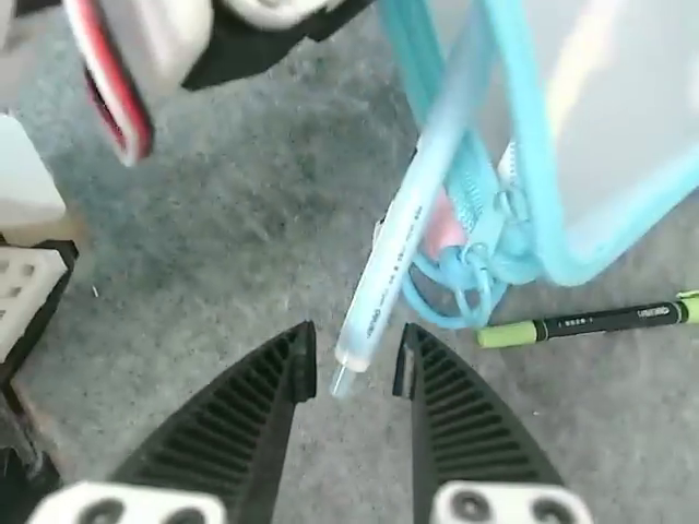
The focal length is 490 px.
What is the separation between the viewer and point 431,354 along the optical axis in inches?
4.74

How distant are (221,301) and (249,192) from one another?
0.165ft

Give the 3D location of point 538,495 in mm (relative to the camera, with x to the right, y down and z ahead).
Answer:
(28, 36, 77)

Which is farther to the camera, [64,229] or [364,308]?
[64,229]

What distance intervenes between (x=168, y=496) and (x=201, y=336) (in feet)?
0.491

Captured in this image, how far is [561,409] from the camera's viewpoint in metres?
0.238

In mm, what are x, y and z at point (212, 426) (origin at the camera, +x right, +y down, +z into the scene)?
(-28, 31, 92)

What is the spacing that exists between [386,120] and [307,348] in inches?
5.36

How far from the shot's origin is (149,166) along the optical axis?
214 millimetres

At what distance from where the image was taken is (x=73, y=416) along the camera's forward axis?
21.4cm

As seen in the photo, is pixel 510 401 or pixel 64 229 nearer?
pixel 64 229

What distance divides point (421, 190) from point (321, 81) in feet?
0.375

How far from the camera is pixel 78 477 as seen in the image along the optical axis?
215 millimetres

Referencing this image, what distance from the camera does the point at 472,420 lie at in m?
0.096

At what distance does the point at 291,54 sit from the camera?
21.9 cm

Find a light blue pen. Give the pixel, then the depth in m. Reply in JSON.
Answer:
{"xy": [398, 239], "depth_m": 0.131}

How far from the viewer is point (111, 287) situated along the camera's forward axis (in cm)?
21.3
